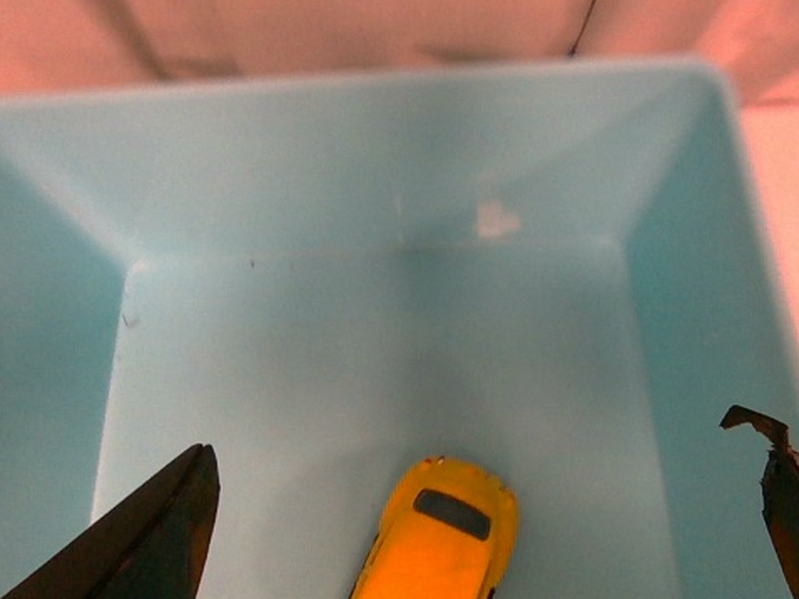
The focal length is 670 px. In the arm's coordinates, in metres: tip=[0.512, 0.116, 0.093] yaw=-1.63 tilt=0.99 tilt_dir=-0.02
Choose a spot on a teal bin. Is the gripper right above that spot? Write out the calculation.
Teal bin: at (335, 278)
Where the gripper would land: (460, 547)
Error right in the picture: about -0.051 m
Error up in the picture: about 0.112 m
Picture right, in the arm's axes = (cos(yaw), sin(yaw)) = (cos(-1.63), sin(-1.63)) = (-0.059, -0.998)
Picture up, in the arm's axes = (-sin(yaw), cos(yaw)) = (0.998, -0.059)
Move = error right * picture right + error up * picture up = -0.051 * (-0.059, -0.998) + 0.112 * (0.998, -0.059) = (0.115, 0.044) m
New position = tip + move = (0.512, 0.116) + (0.115, 0.044) = (0.627, 0.160) m
Distance to move = sqrt(0.115^2 + 0.044^2) = 0.123 m
Lined up (within 0.02 m)? 0.123 >= 0.02, so no
